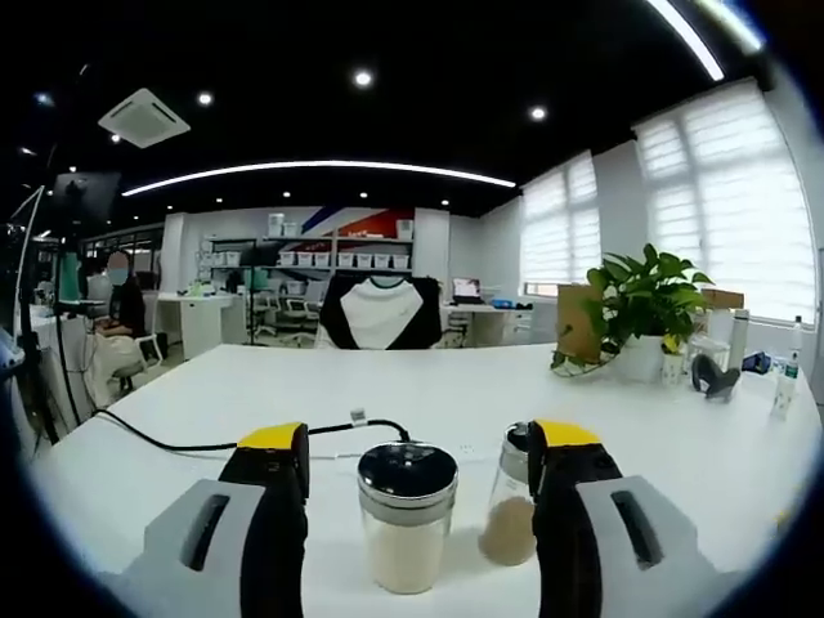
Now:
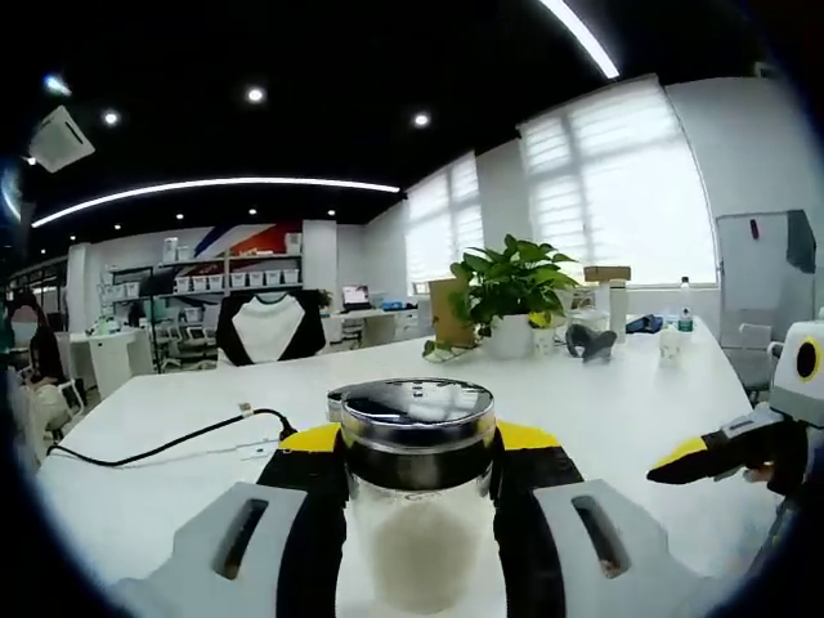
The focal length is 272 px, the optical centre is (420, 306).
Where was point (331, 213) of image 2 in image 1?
[445, 203]
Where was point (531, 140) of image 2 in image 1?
[647, 143]
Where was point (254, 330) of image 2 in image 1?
[364, 313]
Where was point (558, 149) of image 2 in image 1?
[674, 155]
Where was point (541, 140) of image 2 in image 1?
[657, 144]
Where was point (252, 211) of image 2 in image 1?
[363, 195]
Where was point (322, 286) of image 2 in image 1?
[432, 275]
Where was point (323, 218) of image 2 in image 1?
[436, 207]
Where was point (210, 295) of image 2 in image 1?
[315, 271]
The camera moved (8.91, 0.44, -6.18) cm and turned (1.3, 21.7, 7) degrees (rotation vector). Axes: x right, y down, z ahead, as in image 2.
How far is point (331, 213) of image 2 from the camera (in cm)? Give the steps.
Match in image 1: (445, 203)
Lens distortion: too large to triangulate
Depth by eye ≈ 495.0 cm
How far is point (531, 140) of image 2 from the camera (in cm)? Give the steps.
Match in image 1: (647, 143)
Lens distortion: too large to triangulate
Depth by eye ≈ 223.2 cm
